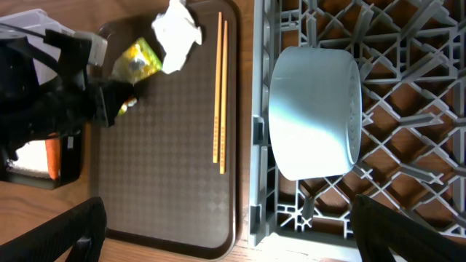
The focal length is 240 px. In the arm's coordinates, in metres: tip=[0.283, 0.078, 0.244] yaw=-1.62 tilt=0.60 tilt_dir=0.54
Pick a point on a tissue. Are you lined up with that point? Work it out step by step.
Tissue: at (177, 31)
Where the gripper would land if it went straight down: (294, 165)
Offset right in the image ≈ -0.183 m
Offset up in the image ≈ 0.212 m
Image right, in the arm's axes = (cos(yaw), sin(yaw)) = (cos(-1.62), sin(-1.62)) = (-0.049, -0.999)
Image up, in the arm's axes = (-sin(yaw), cos(yaw)) = (0.999, -0.049)
Move = offset right × image right + offset up × image up = -0.183 × (-0.049, -0.999) + 0.212 × (0.999, -0.049) = (0.221, 0.172) m
Goal = tip + move = (0.283, 0.078) + (0.221, 0.172) = (0.504, 0.250) m
Distance to move = √(0.221² + 0.172²) = 0.280 m
Lined up (within 0.02 m)? 0.280 ≥ 0.02, so no
